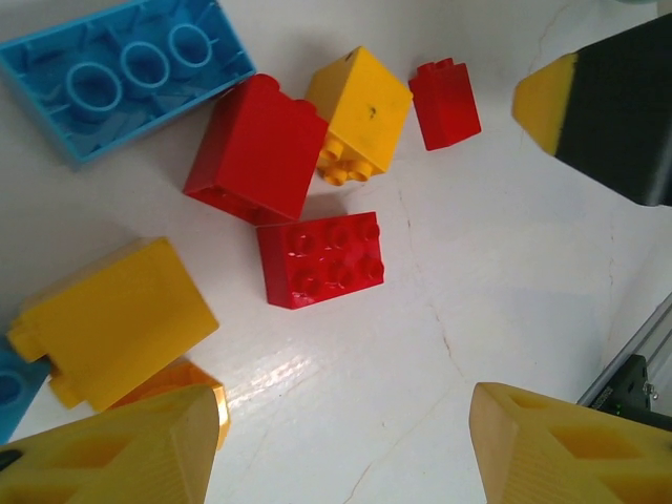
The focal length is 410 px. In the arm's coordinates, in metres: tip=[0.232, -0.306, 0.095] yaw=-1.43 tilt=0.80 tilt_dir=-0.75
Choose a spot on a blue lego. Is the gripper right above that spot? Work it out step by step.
Blue lego: pixel (101, 78)
Spot straight below the gripper: (213, 349)
Offset right in the image ≈ -0.041 m
Offset up in the image ≈ 0.084 m
Image right, in the arm's axes = (cos(yaw), sin(yaw)) = (cos(-1.43), sin(-1.43)) = (0.140, -0.990)
Image up, in the arm's axes = (-sin(yaw), cos(yaw)) = (0.990, 0.140)
Move = offset right × image right + offset up × image up = -0.041 × (0.140, -0.990) + 0.084 × (0.990, 0.140) = (0.077, 0.052) m
Target = tip + move = (0.232, -0.306) + (0.077, 0.052) = (0.309, -0.254) m
Length of the move = √(0.077² + 0.052²) = 0.093 m
Lined up (within 0.02 m)? 0.093 ≥ 0.02, so no
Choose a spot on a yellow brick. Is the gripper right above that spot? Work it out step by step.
Yellow brick: pixel (362, 102)
Spot straight below the gripper: (213, 349)
Offset right in the image ≈ 0.045 m
Offset up in the image ≈ 0.093 m
Image right, in the arm's axes = (cos(yaw), sin(yaw)) = (cos(-1.43), sin(-1.43)) = (0.140, -0.990)
Image up, in the arm's axes = (-sin(yaw), cos(yaw)) = (0.990, 0.140)
Move = offset right × image right + offset up × image up = 0.045 × (0.140, -0.990) + 0.093 × (0.990, 0.140) = (0.098, -0.032) m
Target = tip + move = (0.232, -0.306) + (0.098, -0.032) = (0.330, -0.338) m
Length of the move = √(0.098² + (-0.032)²) = 0.103 m
Lined up (within 0.02 m)? 0.103 ≥ 0.02, so no
